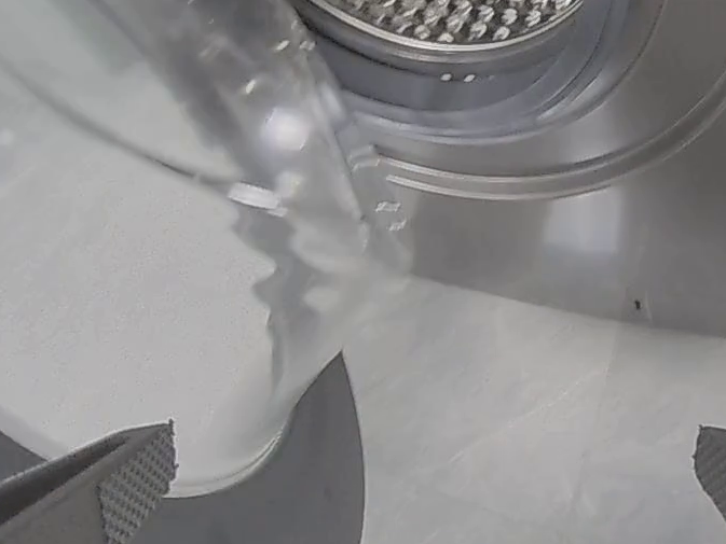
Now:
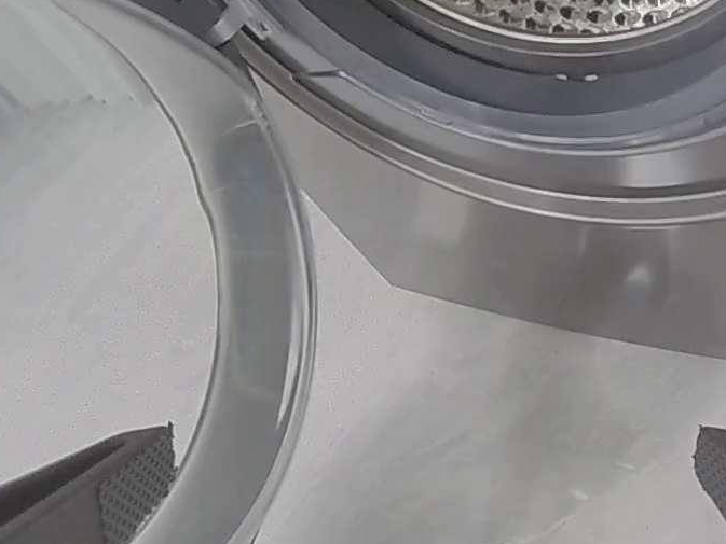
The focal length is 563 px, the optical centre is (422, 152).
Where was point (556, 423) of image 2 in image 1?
[460, 370]
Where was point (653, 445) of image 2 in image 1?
[539, 390]
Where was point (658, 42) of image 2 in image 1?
[512, 55]
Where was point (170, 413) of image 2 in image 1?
[130, 365]
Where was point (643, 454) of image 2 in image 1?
[530, 397]
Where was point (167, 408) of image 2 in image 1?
[127, 362]
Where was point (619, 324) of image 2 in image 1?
[511, 285]
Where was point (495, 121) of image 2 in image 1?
[385, 114]
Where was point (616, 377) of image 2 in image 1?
[513, 331]
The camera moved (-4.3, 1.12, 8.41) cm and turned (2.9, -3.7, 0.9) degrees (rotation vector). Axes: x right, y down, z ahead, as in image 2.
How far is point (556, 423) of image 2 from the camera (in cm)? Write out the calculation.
In image 1: (460, 370)
Lens distortion: too large to triangulate
Depth by eye ~ 49.7 cm
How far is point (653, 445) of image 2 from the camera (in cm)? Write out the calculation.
In image 1: (539, 390)
Lens distortion: too large to triangulate
Depth by eye ~ 44.4 cm
